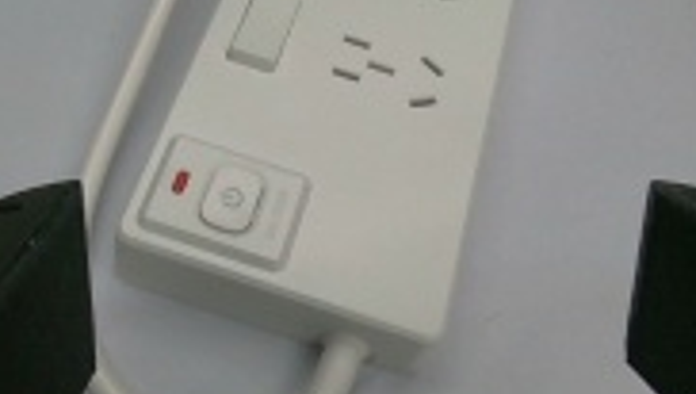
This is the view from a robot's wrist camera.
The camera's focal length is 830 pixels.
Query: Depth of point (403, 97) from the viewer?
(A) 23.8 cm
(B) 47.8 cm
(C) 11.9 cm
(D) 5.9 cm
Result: (A) 23.8 cm
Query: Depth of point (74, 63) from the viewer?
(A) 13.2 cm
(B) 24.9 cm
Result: (B) 24.9 cm
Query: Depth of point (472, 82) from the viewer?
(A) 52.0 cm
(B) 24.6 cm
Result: (B) 24.6 cm
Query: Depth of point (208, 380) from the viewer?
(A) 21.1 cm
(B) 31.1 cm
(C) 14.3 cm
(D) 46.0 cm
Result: (A) 21.1 cm
